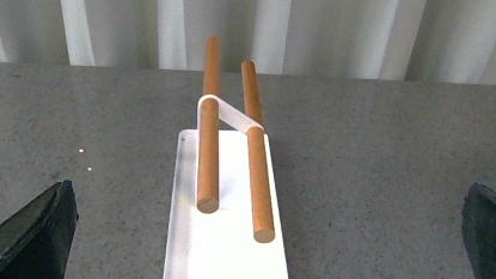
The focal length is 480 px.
Which way and how far, horizontally and vertically, to line the fingers up with the white tray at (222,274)?
Answer:
left by 0.6 cm, then down by 26.3 cm
Robot, how far forward along the tool axis is the white tray from your fingertips?
Answer:
roughly 20.2 cm
